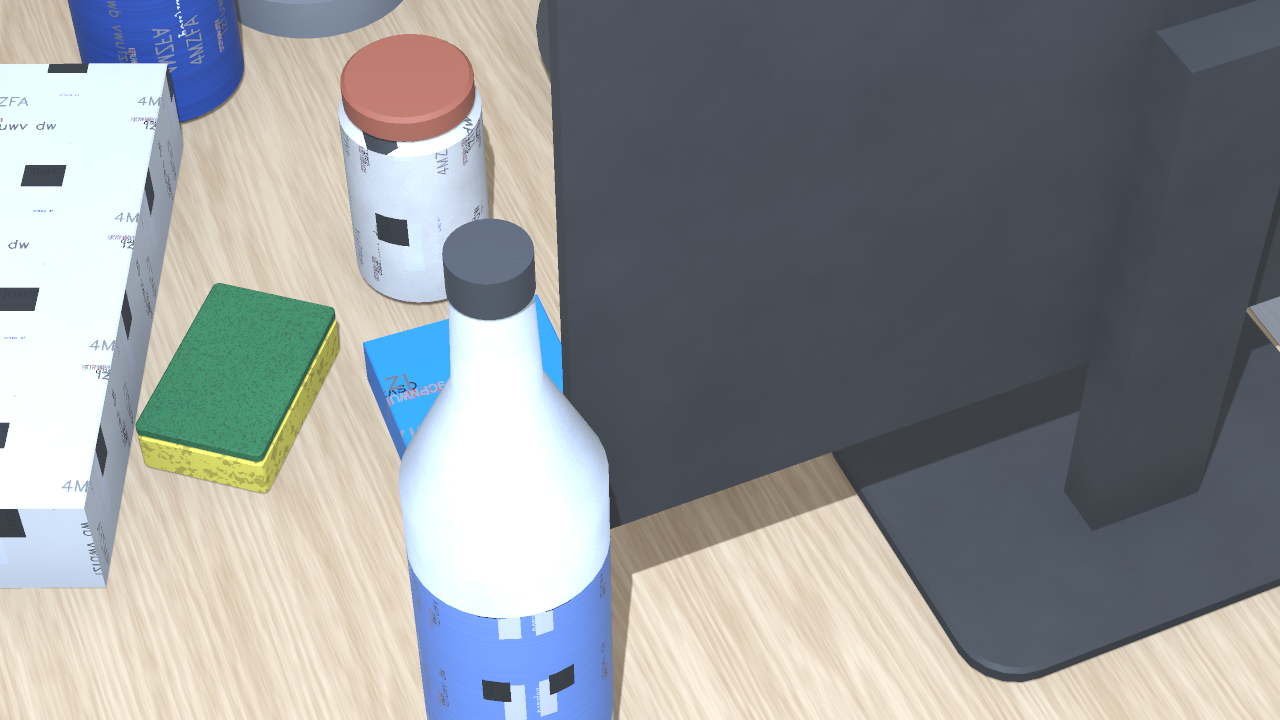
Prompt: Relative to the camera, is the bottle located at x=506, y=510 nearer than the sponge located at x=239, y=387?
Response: yep

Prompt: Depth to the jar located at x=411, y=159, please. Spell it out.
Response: one thousand one hundred eighteen millimetres

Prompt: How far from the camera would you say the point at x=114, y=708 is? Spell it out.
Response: one thousand forty millimetres

